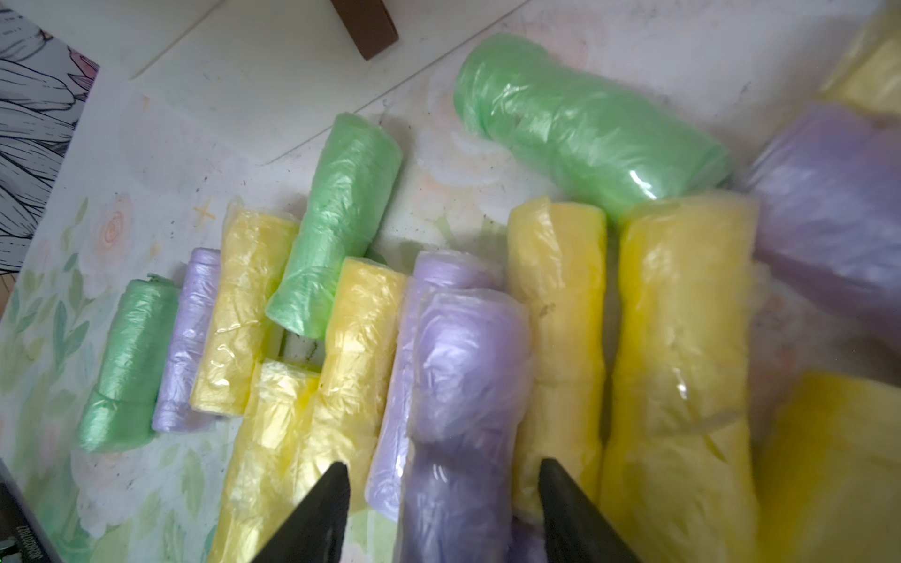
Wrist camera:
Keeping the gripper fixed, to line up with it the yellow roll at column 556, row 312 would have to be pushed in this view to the left.
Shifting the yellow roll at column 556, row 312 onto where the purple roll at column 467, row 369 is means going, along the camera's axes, 3.1 cm left, 1.5 cm down and 1.5 cm back.
